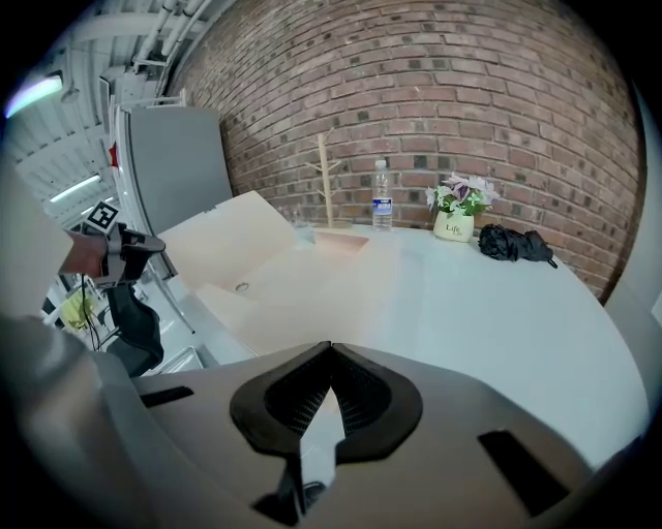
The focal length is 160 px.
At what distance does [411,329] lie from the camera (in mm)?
190

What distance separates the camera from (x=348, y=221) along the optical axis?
0.648m

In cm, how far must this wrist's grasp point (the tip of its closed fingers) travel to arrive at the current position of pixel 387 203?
44.6

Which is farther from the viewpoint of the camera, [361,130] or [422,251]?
[361,130]

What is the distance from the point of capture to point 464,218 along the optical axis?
349mm

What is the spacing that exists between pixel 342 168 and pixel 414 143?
0.271 metres

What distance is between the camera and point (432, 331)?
0.595 ft

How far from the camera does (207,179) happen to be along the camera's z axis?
64.4 centimetres

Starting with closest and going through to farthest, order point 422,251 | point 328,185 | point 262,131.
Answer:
point 422,251 → point 328,185 → point 262,131

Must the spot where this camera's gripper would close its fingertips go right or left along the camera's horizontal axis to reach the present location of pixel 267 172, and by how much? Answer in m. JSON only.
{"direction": "left", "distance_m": 0.319}

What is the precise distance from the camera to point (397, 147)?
423 millimetres

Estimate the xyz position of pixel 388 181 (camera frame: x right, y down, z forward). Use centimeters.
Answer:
(17.6, -25.6, 42.6)

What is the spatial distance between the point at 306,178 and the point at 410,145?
43.0 cm

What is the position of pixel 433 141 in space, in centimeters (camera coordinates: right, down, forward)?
(32.6, -39.3, 36.1)

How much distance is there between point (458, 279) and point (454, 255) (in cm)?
10.5

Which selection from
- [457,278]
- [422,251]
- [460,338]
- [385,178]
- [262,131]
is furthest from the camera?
[262,131]

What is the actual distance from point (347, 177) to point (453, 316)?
1.857ft

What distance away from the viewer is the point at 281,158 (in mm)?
630

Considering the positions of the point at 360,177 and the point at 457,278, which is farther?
the point at 360,177

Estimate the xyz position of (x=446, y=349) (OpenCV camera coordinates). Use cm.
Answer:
(14.4, 10.6, 15.4)

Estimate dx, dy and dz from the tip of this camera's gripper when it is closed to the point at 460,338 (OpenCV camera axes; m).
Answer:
(0.182, 0.046, 0.056)

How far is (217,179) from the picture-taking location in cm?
69.6

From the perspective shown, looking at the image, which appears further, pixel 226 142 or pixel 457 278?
pixel 226 142

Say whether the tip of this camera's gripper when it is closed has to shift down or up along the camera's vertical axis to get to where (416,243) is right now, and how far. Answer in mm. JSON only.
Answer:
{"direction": "up", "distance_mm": 115}

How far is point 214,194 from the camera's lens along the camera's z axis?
27.73 inches

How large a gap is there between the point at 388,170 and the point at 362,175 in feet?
0.315

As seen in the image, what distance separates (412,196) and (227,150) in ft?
3.553
